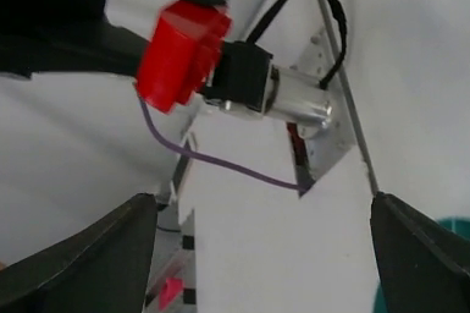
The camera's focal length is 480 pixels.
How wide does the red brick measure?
About 26 millimeters
